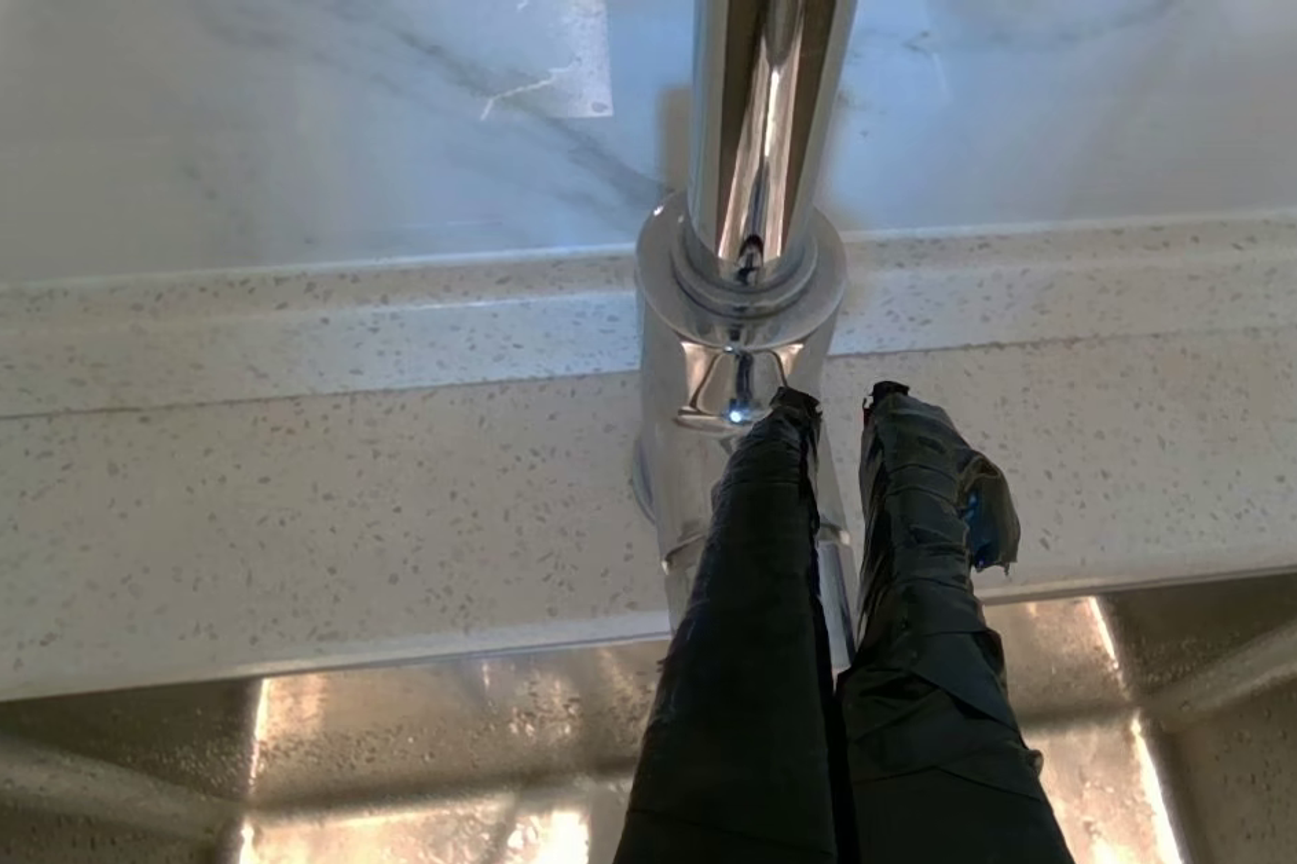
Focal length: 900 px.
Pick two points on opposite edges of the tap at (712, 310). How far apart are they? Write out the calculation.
Actual size ≈ 4.1 cm
Edges: (639, 308), (837, 315)
Apparent size = √((837 - 639)² + (315 - 308)²) = 198 px
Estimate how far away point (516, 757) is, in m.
0.39
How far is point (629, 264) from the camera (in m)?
0.27
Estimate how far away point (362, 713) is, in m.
0.30
